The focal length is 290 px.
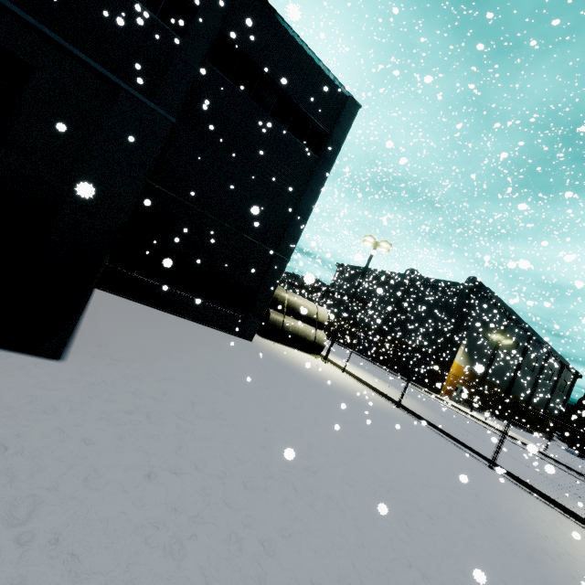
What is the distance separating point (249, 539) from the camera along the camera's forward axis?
11.4ft

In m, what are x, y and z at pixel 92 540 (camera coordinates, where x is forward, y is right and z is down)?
(2.70, -1.84, 2.29)

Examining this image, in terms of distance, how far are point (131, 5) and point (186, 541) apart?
55.3 ft

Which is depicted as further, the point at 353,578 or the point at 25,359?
the point at 25,359

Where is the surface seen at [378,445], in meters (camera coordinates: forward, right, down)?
(8.93, 2.64, 4.67)

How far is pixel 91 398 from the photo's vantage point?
4789mm

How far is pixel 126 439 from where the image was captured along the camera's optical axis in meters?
4.21

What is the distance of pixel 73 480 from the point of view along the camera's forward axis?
3205 mm

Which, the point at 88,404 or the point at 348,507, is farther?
the point at 348,507

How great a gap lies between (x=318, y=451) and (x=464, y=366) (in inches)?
1667

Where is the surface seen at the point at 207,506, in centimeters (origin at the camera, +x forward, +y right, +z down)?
(367, -107, 269)

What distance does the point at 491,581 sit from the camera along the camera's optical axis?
4801 millimetres

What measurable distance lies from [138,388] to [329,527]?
13.7 ft

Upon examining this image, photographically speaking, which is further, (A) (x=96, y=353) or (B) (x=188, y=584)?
(A) (x=96, y=353)

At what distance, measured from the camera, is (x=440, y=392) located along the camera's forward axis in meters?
38.4

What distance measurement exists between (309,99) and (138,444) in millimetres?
17314

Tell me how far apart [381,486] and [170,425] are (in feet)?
15.3

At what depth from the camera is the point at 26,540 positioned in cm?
247

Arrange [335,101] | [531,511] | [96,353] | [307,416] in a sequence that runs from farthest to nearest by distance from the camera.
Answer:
[335,101] → [531,511] → [307,416] → [96,353]

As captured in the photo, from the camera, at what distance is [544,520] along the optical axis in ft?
29.7

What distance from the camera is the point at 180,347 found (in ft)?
31.4

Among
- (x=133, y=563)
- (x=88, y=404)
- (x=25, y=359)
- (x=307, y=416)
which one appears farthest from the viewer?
(x=307, y=416)

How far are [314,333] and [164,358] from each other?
49.9ft
